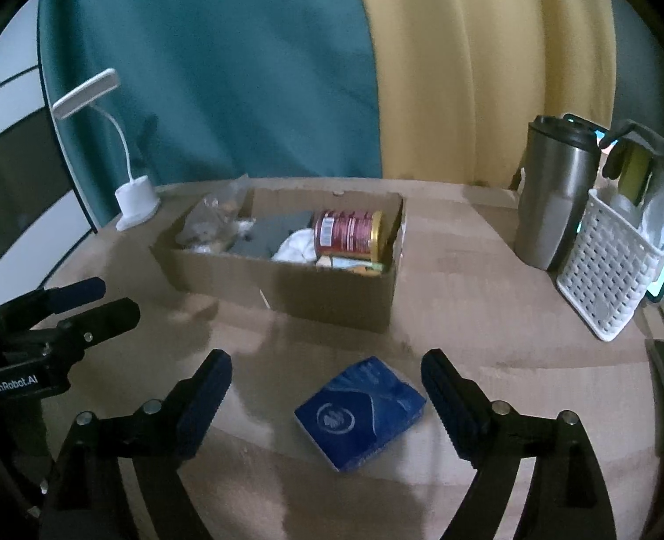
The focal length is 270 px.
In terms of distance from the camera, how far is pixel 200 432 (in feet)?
0.23

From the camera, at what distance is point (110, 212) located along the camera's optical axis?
498 mm

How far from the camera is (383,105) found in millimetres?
358

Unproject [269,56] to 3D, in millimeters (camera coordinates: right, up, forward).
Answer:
(-97, 338, 321)

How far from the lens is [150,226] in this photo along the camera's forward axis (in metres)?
0.43

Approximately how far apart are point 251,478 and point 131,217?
1.790ft

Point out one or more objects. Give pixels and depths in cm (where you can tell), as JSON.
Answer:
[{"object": "blue packet", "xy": [361, 413], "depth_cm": 15.1}, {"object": "open cardboard box", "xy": [330, 297], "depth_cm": 20.2}, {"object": "red can", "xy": [348, 235], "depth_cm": 24.2}, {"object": "steel tumbler", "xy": [552, 195], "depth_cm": 19.1}, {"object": "white desk lamp", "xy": [135, 204], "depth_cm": 44.0}, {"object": "white perforated basket", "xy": [605, 270]}]

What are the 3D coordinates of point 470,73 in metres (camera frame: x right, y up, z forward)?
(0.194, 0.275, 0.264)

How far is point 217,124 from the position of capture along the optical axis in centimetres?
43.4

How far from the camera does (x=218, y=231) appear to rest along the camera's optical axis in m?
0.26

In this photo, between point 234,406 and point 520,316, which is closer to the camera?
point 234,406

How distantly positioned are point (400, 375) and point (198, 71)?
54.7 centimetres

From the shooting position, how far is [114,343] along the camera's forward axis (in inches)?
8.95

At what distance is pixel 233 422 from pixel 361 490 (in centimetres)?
10.4

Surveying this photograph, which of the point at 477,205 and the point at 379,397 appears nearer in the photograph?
the point at 379,397

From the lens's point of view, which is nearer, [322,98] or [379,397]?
[379,397]

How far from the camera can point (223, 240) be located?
10.67 inches

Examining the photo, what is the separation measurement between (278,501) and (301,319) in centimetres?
15.5
